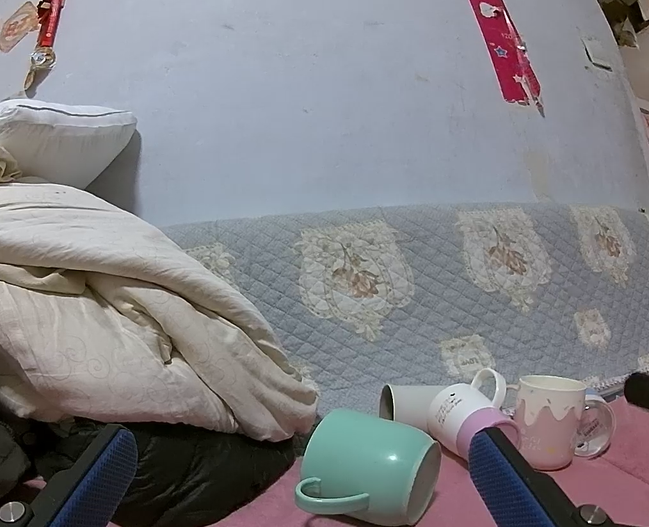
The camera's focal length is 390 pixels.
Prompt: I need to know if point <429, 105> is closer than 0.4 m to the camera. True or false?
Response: false

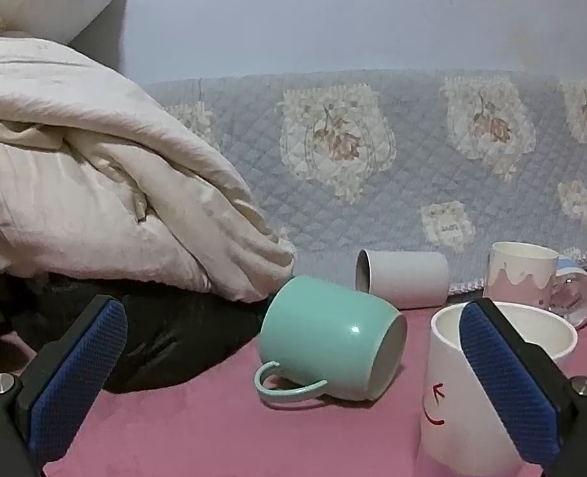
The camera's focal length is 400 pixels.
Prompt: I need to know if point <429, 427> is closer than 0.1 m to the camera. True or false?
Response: false

